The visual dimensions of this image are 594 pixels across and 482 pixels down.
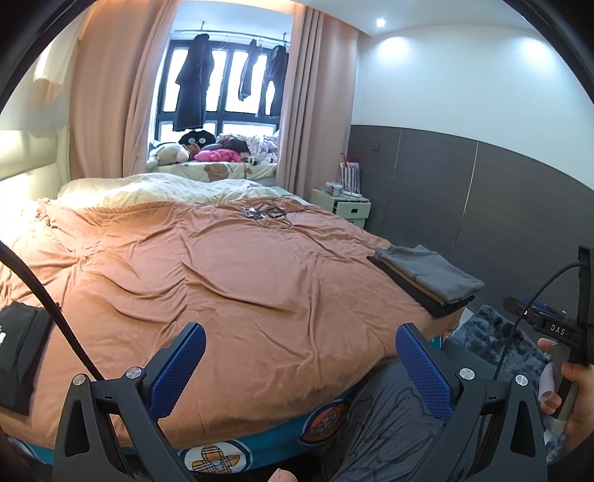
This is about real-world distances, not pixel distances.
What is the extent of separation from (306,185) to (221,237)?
1.318 metres

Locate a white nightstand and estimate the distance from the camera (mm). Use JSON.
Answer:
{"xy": [342, 206], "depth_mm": 1792}

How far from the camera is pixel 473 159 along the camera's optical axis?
3.563 ft

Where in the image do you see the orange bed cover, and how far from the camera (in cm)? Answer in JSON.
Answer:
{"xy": [238, 274], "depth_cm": 62.4}

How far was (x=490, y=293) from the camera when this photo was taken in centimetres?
109.6

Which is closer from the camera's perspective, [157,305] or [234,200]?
[157,305]

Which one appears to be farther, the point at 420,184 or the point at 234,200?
the point at 420,184

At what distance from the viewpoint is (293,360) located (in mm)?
377

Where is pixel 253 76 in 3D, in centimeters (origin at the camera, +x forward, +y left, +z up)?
(185.8, 48.2, 191.1)

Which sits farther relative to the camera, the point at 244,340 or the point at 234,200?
the point at 234,200

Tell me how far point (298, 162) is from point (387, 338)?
1.730m

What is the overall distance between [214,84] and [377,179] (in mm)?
2117

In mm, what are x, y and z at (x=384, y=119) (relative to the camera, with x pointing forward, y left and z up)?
(1659, -762, 1201)

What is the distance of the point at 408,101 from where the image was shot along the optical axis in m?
1.391

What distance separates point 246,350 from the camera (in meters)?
0.384

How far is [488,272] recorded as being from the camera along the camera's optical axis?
1.113 metres

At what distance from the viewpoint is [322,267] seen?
27.96 inches

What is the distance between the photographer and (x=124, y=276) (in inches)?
20.64

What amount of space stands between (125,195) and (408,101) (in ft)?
6.874
